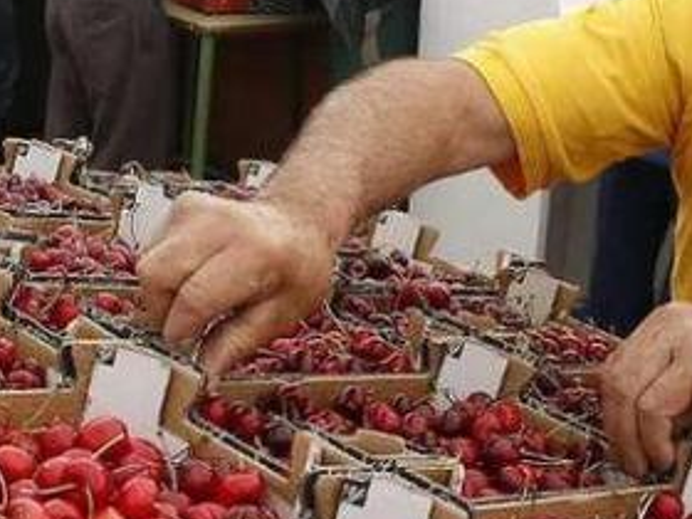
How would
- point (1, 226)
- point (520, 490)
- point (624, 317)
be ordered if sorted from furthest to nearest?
point (624, 317), point (1, 226), point (520, 490)

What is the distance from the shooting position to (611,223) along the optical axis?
17.4 feet

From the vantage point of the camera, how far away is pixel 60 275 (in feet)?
10.2

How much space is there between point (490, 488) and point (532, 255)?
3.90m

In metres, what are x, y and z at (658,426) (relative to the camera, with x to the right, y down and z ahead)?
(0.41, 0.22, 2.52)

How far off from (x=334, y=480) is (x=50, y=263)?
1165mm

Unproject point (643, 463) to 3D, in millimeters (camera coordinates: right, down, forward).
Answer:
(402, 275, 2608)

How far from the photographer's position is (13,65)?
758 cm

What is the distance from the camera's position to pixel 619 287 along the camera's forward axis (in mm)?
5328

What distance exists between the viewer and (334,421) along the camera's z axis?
269 cm

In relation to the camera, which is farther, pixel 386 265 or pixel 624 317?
pixel 624 317

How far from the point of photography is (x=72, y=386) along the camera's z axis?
2548 millimetres

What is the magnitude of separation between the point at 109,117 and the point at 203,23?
2.29 ft

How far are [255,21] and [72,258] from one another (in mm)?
4598

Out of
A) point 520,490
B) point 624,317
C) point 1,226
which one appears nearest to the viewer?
point 520,490

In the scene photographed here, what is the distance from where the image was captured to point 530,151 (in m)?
2.78

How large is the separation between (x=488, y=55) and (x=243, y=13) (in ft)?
16.8

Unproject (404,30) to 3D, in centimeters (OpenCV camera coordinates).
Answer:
(23, -91, 757)

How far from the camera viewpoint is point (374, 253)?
12.3 feet

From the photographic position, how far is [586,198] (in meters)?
6.44

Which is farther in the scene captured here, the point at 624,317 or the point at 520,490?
the point at 624,317

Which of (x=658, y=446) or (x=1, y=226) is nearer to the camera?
(x=658, y=446)

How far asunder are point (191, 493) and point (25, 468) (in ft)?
0.66
